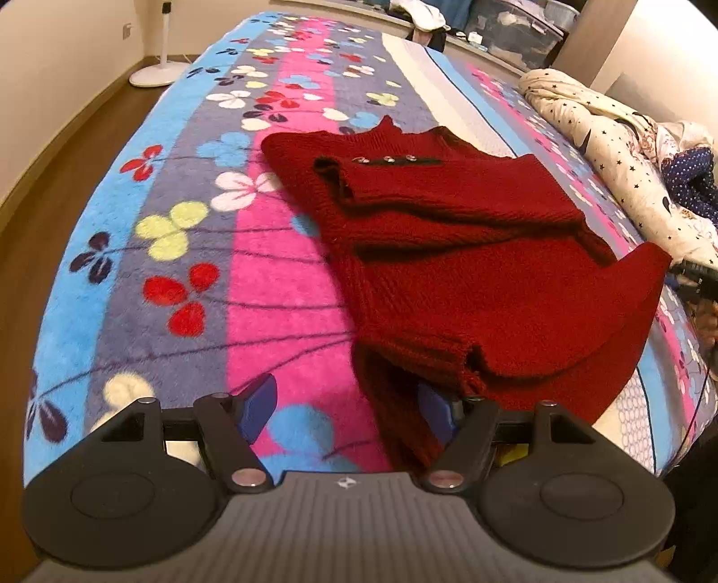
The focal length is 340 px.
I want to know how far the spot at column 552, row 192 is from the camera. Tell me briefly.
Looks like 428 mm.
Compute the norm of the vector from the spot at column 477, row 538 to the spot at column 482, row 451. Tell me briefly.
Looks like 27 mm.
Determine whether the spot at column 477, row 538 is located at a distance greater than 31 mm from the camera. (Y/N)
Y.
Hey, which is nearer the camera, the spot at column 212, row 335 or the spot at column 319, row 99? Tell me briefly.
It looks like the spot at column 212, row 335 is nearer.
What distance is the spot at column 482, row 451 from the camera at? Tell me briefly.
Close to 67 mm.
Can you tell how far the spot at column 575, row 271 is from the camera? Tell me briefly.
I'd estimate 378 mm.
